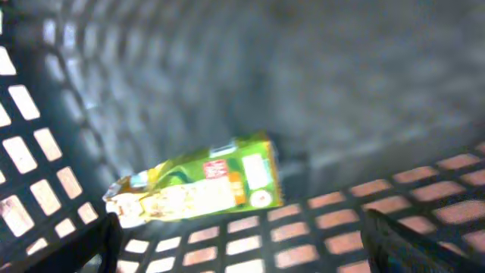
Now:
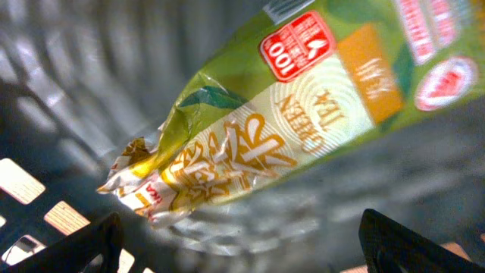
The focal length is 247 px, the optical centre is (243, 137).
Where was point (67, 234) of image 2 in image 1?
[43, 151]
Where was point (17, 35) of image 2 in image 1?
[71, 19]
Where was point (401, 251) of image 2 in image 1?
on the gripper
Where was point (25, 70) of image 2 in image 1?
[63, 39]
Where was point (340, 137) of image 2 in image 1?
moved
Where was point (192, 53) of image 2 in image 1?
[172, 58]
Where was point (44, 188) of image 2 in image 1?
[39, 115]
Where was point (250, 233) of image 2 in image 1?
hidden
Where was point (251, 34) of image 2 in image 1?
moved
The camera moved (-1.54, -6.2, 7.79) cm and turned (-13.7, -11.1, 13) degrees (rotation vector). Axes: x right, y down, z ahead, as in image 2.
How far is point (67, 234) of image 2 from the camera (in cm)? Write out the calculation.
Match in image 1: (43, 151)
Lens distortion: small
Without the rotation = (43, 151) rotated by (13.7, 11.1, -13) degrees = (113, 128)
Shift in y = 128 - 234 = -106 px
Pixels from centre = 128 - 137 = -9 px
Depth = (focal length · move down - pixels from centre · move ahead) / shift = (247 · (-6.2) - (-9) · 7.79) / (-106) = (-1531.4 - (-70.11)) / (-106) = -1461.29 / (-106) = 13.8 cm
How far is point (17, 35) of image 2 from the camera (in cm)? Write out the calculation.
Match in image 1: (71, 19)
Lens distortion: small
Without the rotation = (71, 19) rotated by (13.7, 11.1, -13) degrees = (90, -3)
Shift in x = 90 - 17 = 73 px
Pixels from centre = 90 - 243 = -153 px
Depth = (focal length · move right - pixels from centre · move ahead) / shift = (247 · (-1.54) - (-153) · 7.79) / 73 = (-380.38 - (-1191.87)) / 73 = 811.49 / 73 = 11.1 cm
